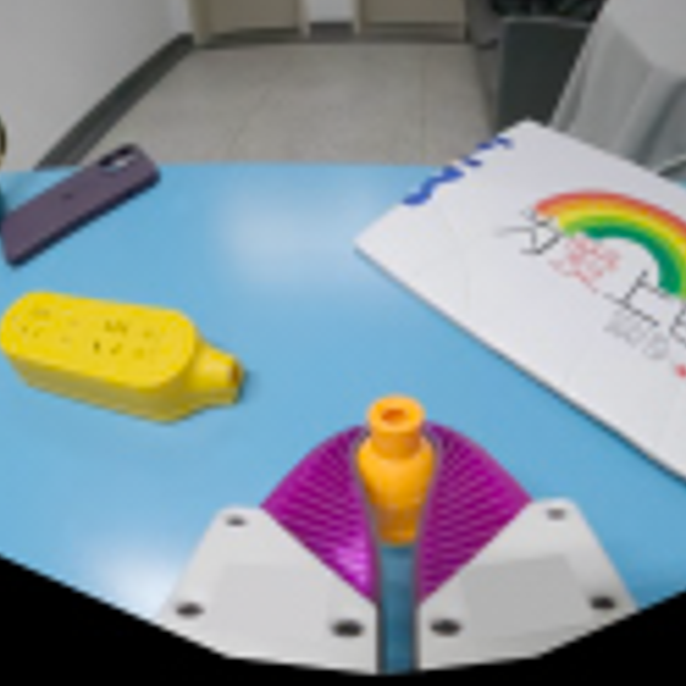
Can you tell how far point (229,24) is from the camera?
approx. 3112 mm
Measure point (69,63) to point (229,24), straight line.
approx. 1589 mm
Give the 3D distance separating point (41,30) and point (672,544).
approx. 2829 mm
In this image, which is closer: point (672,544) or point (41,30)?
point (672,544)
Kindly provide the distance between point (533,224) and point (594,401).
approx. 141 mm
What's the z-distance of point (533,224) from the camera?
approx. 307 mm
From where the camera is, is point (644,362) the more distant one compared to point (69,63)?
no
